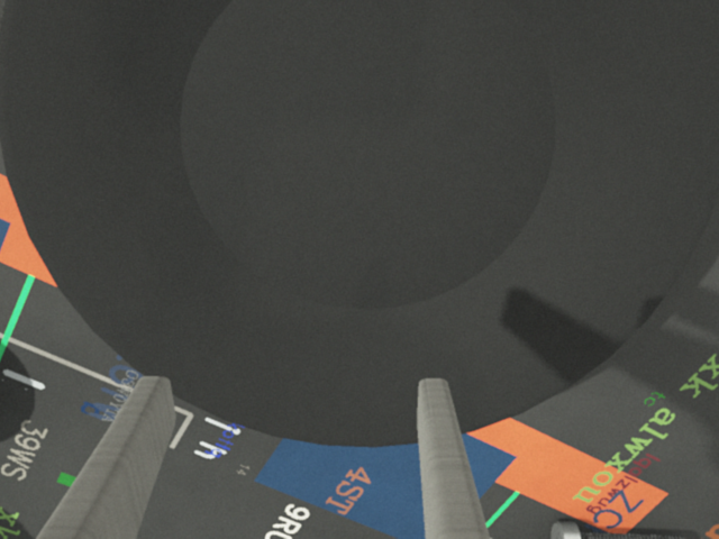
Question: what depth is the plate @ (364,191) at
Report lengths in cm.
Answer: About 20.9 centimeters

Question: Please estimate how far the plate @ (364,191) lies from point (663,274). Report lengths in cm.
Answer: About 9.3 centimeters

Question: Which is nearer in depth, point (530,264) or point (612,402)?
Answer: Point (530,264)

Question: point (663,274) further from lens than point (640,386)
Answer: No

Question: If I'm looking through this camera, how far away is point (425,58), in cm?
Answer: About 19.1 centimeters

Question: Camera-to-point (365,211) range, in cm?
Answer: About 21.2 centimeters

